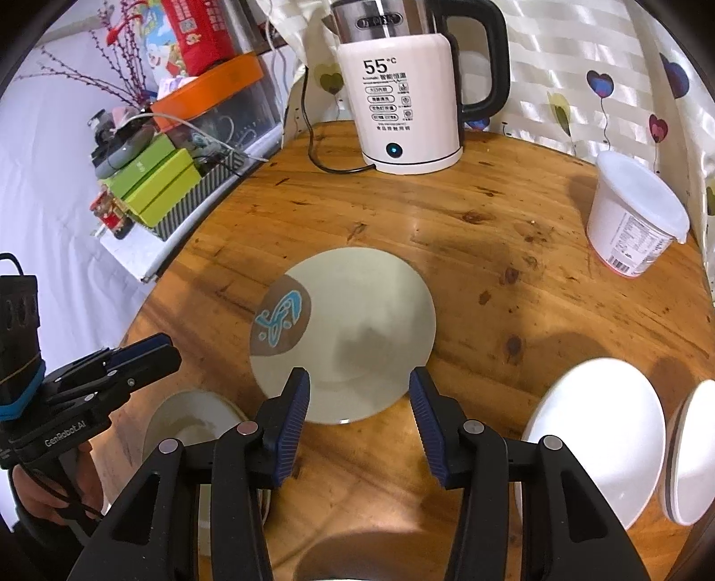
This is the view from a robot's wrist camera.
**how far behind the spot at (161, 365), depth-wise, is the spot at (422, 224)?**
12.9 cm.

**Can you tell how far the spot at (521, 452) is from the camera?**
6.6 cm.

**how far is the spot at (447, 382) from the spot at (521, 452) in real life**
12.1 cm.

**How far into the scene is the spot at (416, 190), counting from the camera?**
29.8 cm.

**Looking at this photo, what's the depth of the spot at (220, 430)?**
19.1 cm.

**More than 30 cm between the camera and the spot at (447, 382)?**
No.

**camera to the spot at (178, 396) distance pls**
19.8 cm.

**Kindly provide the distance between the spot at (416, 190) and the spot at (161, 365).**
30.4 cm.

